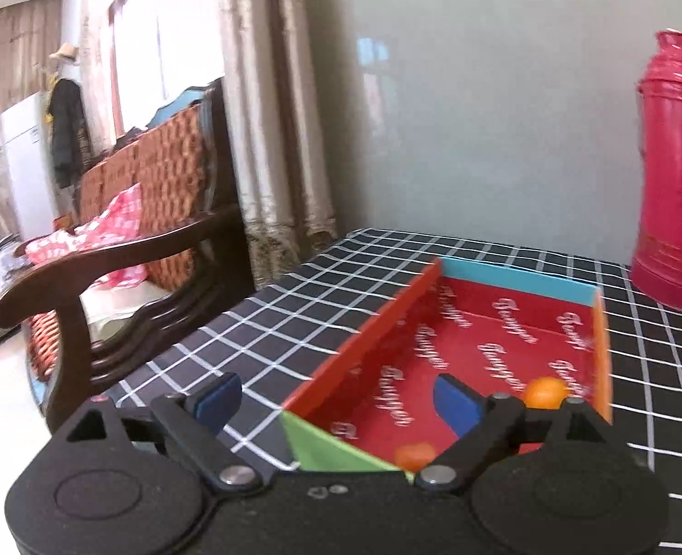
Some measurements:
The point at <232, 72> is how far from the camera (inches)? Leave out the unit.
21
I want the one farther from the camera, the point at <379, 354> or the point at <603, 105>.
point at <603, 105>
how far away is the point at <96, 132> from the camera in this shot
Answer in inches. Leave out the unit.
54
